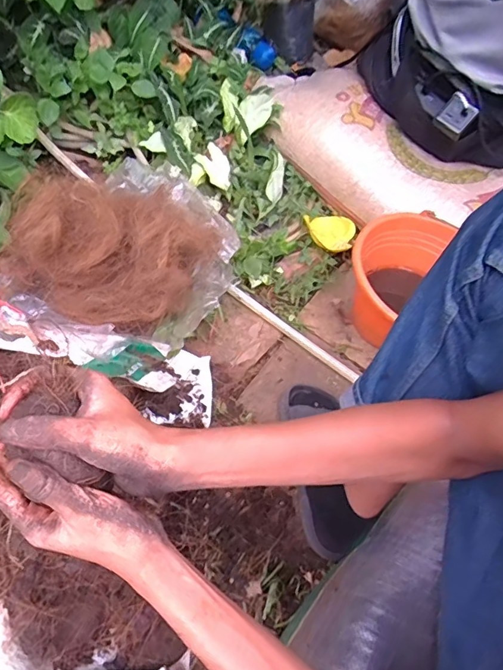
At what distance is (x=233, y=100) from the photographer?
951 millimetres

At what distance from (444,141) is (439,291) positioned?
1.684ft

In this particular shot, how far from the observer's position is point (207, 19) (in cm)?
104.8

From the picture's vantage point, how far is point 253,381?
2.607 ft

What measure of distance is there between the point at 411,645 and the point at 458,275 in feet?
1.240

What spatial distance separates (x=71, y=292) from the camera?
736mm

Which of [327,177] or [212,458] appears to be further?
[327,177]

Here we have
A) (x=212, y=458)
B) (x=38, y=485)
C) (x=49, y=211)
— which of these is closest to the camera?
(x=38, y=485)

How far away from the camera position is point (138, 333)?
0.768 metres

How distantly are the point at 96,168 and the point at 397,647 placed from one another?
37.26 inches

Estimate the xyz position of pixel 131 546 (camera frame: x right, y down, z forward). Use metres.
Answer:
(-0.086, 0.150, 0.317)

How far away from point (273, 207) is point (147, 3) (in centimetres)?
45.9

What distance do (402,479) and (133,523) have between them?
22.4 cm

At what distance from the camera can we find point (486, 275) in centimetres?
40.0

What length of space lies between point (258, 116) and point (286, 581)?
0.823 meters

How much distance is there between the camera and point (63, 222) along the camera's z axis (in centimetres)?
70.2

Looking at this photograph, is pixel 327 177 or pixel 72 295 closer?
pixel 72 295

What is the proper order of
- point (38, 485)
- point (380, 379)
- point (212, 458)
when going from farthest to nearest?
point (380, 379) → point (212, 458) → point (38, 485)

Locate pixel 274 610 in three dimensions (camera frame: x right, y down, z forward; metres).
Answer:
(0.028, 0.354, 0.587)

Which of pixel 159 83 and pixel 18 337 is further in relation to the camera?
pixel 159 83

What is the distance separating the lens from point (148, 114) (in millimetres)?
946

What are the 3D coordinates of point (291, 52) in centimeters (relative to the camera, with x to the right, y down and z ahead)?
(9.6, -71.2, 119.8)

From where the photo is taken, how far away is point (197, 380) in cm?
77.9
